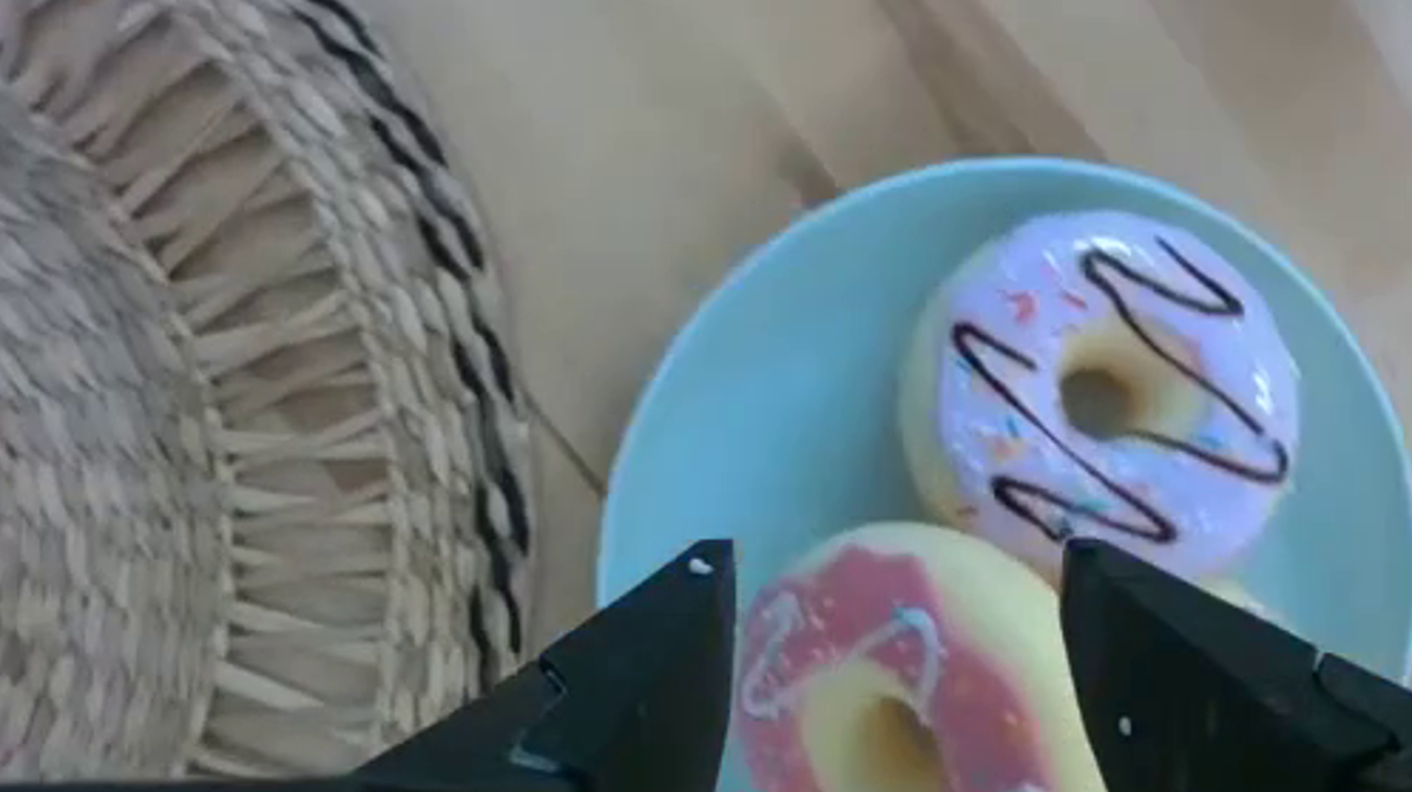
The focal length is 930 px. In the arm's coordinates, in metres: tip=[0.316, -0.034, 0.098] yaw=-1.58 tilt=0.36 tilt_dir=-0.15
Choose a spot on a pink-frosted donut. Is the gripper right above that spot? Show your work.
Pink-frosted donut: pixel (904, 736)
Spot straight below the gripper: (868, 531)
Error right in the image ≈ 0.007 m
Error up in the image ≈ -0.039 m
Image right, in the arm's axes = (cos(yaw), sin(yaw)) = (cos(-1.58), sin(-1.58)) = (-0.009, -1.000)
Image up, in the arm's axes = (-sin(yaw), cos(yaw)) = (1.000, -0.009)
Move = error right × image right + error up × image up = 0.007 × (-0.009, -1.000) + (-0.039) × (1.000, -0.009) = (-0.039, -0.007) m
Target = tip + move = (0.316, -0.034) + (-0.039, -0.007) = (0.277, -0.041) m
Distance to move = √((-0.039)² + (-0.007)²) = 0.040 m
Lined up (within 0.02 m)? 0.040 ≥ 0.02, so no
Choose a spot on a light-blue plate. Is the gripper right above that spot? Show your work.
Light-blue plate: pixel (751, 413)
Spot straight below the gripper: (868, 531)
Error right in the image ≈ -0.022 m
Error up in the image ≈ 0.023 m
Image right, in the arm's axes = (cos(yaw), sin(yaw)) = (cos(-1.58), sin(-1.58)) = (-0.009, -1.000)
Image up, in the arm's axes = (-sin(yaw), cos(yaw)) = (1.000, -0.009)
Move = error right × image right + error up × image up = -0.022 × (-0.009, -1.000) + 0.023 × (1.000, -0.009) = (0.023, 0.022) m
Target = tip + move = (0.316, -0.034) + (0.023, 0.022) = (0.339, -0.012) m
Distance to move = √(0.023² + 0.022²) = 0.032 m
Lined up (within 0.02 m)? 0.032 ≥ 0.02, so no
